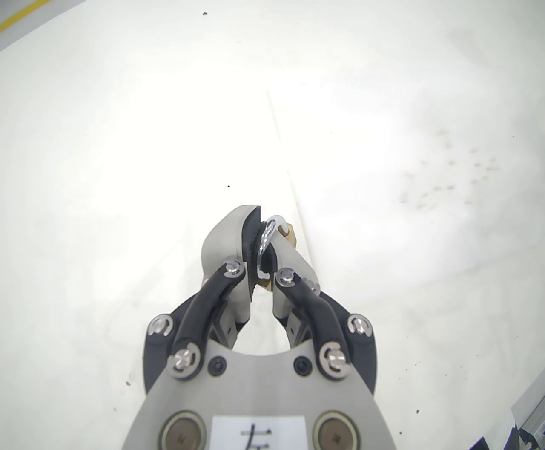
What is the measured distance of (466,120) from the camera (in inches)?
7.34

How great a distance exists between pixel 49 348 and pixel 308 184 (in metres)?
0.251

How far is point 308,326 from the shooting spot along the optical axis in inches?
2.94

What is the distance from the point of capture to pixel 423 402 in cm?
16.5

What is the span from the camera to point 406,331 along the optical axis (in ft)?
0.550

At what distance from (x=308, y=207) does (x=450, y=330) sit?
16.9cm

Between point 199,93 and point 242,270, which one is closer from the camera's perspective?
point 242,270

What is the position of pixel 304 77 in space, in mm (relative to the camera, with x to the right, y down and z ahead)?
(36, -134, 180)

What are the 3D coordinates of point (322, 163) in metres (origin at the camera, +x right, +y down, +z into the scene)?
(0.050, -0.053, 0.173)

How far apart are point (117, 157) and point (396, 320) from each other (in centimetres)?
27.2

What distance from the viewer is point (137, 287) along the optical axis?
0.157 metres

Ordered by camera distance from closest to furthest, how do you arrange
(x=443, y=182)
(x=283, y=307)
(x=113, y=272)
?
(x=283, y=307)
(x=113, y=272)
(x=443, y=182)

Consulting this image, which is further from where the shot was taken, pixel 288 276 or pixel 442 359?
pixel 442 359

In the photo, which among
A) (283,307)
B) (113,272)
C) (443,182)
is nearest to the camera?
(283,307)

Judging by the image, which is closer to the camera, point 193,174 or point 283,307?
point 283,307

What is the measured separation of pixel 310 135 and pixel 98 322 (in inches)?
9.10

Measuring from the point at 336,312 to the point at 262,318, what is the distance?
9.3 centimetres

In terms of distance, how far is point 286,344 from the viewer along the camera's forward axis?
0.161m

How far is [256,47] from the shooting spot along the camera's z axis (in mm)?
181

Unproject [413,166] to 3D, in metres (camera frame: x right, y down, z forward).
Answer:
(0.134, -0.053, 0.178)

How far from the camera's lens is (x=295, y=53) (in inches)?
7.16

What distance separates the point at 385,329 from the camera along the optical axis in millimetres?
166

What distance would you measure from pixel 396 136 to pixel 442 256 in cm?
11.5
